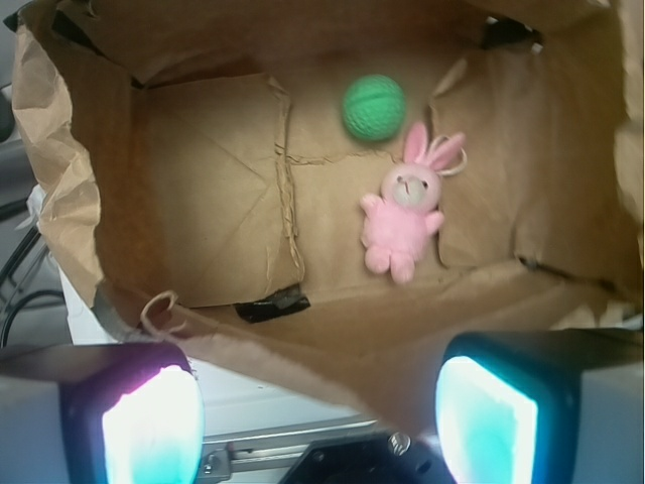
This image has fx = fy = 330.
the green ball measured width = 35mm
